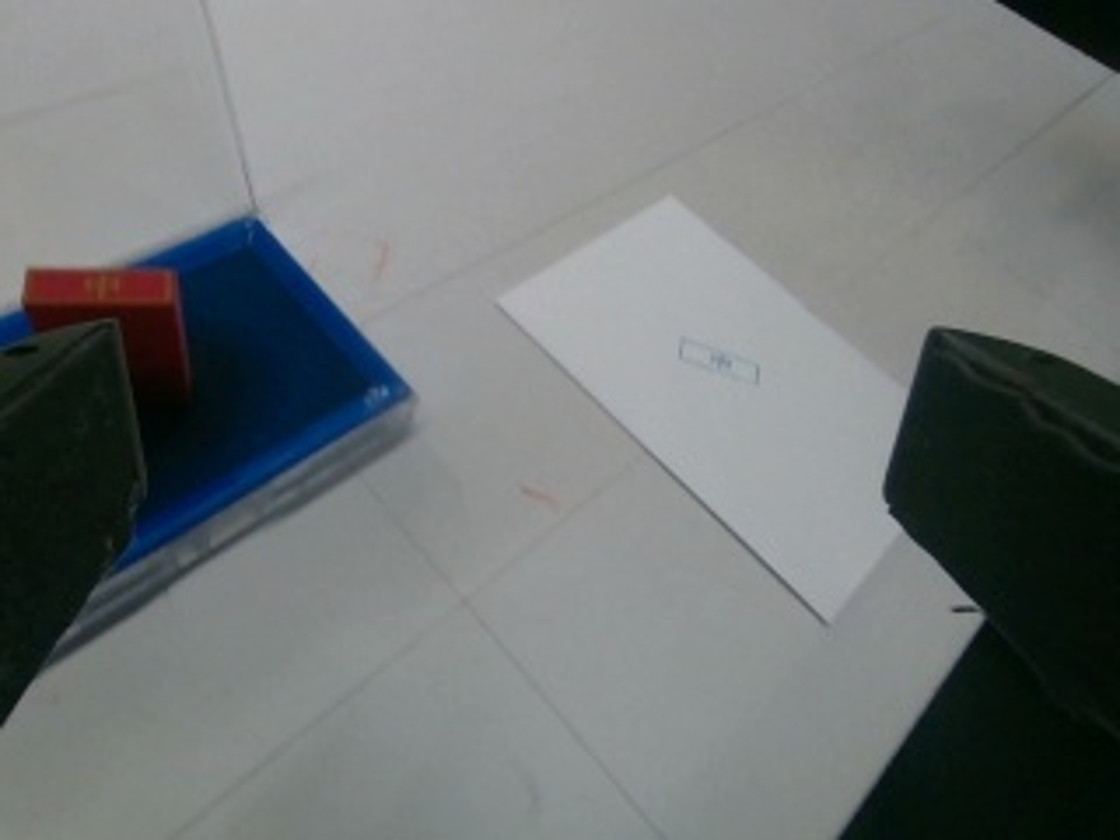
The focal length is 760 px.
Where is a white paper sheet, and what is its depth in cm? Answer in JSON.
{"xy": [726, 376], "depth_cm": 27.0}
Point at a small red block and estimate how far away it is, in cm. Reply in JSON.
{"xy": [71, 295], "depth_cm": 17.0}
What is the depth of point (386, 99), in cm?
31.8
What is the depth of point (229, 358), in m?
0.22
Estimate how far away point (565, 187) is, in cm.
30.9
